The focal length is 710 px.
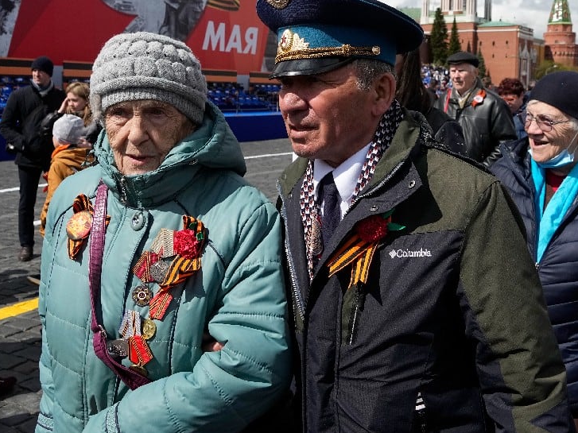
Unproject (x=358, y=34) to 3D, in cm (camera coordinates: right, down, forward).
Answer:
(17, -44, 171)

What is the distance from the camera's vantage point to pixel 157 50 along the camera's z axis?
2022 mm

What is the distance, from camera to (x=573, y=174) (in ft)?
8.92

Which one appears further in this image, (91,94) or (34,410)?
(34,410)

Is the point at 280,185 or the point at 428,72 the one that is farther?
the point at 428,72

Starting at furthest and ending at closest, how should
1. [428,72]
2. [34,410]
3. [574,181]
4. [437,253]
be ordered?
[428,72] → [34,410] → [574,181] → [437,253]

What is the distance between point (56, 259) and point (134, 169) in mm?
374

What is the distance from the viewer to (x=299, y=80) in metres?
1.74

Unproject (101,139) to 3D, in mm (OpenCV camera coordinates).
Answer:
(-553, -228, 2153)

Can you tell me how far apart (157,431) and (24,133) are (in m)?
6.88

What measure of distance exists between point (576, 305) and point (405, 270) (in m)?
1.13

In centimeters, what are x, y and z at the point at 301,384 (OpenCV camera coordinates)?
(3, 43, 180)

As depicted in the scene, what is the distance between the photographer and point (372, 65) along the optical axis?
1.74 meters

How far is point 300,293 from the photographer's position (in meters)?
1.79

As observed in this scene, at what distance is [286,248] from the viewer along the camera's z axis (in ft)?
6.23

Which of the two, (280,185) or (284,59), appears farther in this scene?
(280,185)

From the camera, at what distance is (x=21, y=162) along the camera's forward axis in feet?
26.2

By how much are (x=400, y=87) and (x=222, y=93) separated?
22.6 metres

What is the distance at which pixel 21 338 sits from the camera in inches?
219

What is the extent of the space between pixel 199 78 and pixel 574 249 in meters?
1.43

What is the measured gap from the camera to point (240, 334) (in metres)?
1.79

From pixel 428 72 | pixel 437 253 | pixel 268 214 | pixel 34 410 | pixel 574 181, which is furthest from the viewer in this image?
pixel 428 72

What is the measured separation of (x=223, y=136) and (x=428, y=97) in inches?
104
